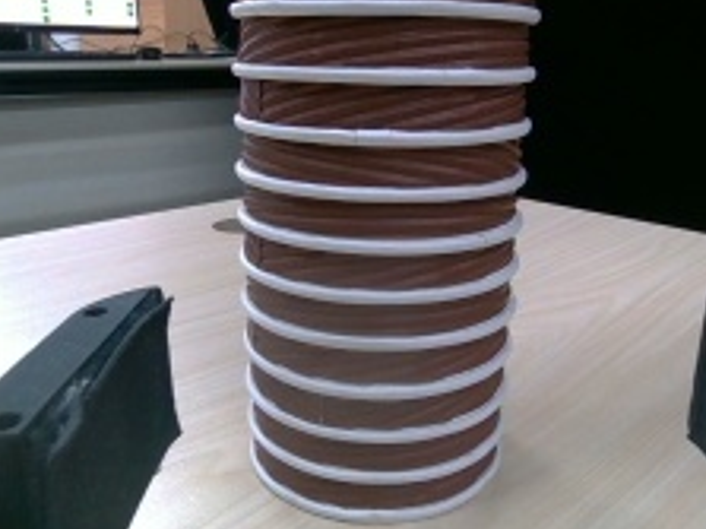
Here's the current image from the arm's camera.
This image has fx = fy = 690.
Figure out whether the spot at x=375, y=422 or the spot at x=30, y=166 is nearer the camera. Answer in a sentence. Answer: Between the spot at x=30, y=166 and the spot at x=375, y=422, the one closer to the camera is the spot at x=375, y=422.
How much larger is the depth of the spot at x=258, y=397 than that of the spot at x=299, y=55? Answer in a sentence. Answer: Compared with the spot at x=299, y=55, the spot at x=258, y=397 is farther from the lens by 0.05 m.
What distance is the spot at x=466, y=52 from the camera at? Answer in a sentence. Answer: Along the camera's viewing axis, the spot at x=466, y=52 is 0.17 m out.
Distance between the spot at x=299, y=55 and the spot at x=473, y=140 please
Answer in a sentence. Answer: The straight-line distance between the spot at x=299, y=55 and the spot at x=473, y=140 is 0.05 m.
What's the distance from my viewpoint to the spot at x=296, y=226? Answer in a sentence. Answer: The spot at x=296, y=226 has a depth from the camera of 0.19 m.
